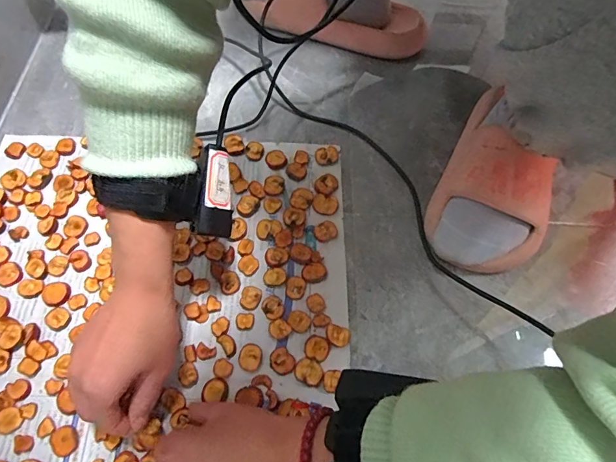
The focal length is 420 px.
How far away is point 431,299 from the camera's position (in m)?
0.415

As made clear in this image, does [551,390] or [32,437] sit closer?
[551,390]

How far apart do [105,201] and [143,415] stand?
16.4cm

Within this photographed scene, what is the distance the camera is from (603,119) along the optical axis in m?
0.192

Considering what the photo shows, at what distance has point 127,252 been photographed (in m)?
0.273

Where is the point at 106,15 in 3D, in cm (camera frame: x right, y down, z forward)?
(-10.5, -11.2, 21.2)

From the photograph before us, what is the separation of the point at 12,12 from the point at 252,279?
1.479ft

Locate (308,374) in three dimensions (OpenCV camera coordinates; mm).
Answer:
(0, 125, 366)

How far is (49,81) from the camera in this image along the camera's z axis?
51.7 cm

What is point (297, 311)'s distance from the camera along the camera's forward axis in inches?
15.47

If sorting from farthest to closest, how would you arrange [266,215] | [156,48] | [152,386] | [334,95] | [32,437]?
[334,95] → [266,215] → [32,437] → [152,386] → [156,48]

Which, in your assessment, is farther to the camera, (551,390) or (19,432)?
(19,432)

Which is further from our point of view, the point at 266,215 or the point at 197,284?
the point at 266,215

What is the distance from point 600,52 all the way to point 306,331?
0.298m

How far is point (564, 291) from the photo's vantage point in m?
0.432

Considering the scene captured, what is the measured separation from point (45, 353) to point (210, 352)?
0.478 ft

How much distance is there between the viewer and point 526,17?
0.700 feet

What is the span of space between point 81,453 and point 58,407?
0.043m

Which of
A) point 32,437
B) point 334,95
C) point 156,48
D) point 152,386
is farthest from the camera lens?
point 334,95

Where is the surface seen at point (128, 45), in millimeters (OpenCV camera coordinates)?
(-98, -102, 224)

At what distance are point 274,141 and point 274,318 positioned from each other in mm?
215

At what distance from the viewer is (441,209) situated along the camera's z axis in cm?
43.1

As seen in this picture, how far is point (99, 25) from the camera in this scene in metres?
0.215
